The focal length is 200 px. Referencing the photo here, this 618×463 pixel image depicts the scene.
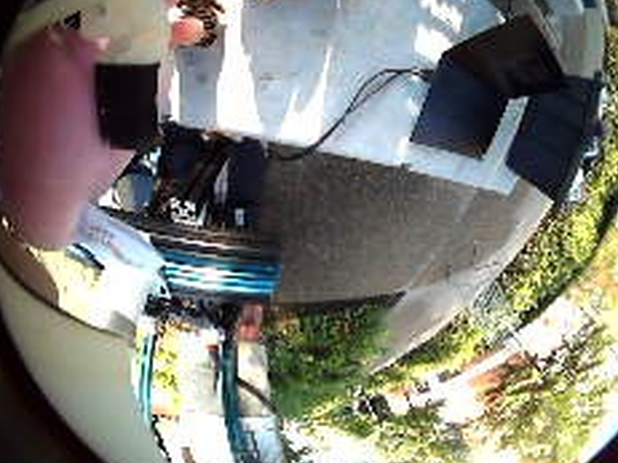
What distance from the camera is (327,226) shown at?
1.279 meters

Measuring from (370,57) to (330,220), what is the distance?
1000 mm

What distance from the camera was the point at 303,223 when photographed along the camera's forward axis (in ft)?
4.065

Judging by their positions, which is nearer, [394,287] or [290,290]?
[290,290]

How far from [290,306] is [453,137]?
182.0cm

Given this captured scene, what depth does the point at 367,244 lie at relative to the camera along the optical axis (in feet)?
4.776

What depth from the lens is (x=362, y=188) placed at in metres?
1.127

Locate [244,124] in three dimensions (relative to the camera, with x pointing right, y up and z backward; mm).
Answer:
(-144, 215, -379)

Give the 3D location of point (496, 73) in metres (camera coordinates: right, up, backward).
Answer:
(0.466, 0.364, -0.253)

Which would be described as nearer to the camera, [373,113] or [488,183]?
[373,113]

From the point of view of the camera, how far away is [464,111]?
37.2 centimetres

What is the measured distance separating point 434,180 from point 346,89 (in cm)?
112.9

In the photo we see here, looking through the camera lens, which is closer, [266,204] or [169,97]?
[169,97]

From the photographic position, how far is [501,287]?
9.182ft

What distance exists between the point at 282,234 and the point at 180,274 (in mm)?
926

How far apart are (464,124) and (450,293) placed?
9.769 ft

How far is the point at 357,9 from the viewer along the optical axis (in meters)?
0.222

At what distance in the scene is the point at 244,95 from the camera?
0.334 metres

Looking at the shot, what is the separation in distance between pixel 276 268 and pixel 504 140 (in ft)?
2.830

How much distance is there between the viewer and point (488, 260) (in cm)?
223.9

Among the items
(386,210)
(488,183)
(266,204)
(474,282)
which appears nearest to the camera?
(488,183)

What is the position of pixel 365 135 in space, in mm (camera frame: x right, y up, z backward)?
(130, 223, -424)

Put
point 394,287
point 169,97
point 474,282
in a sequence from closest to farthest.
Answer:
point 169,97
point 394,287
point 474,282
